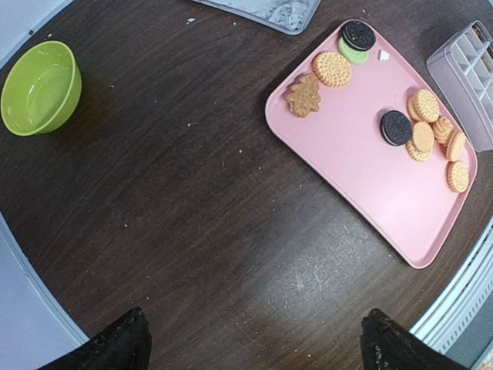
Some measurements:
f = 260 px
Input: Reading the camera's view from left to right, is the gripper reached after the black cookie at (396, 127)?
Output: no
Input: Taking x to grow rightward, would the offset dx = x_object - x_centre for the black cookie be negative or positive?
Output: positive
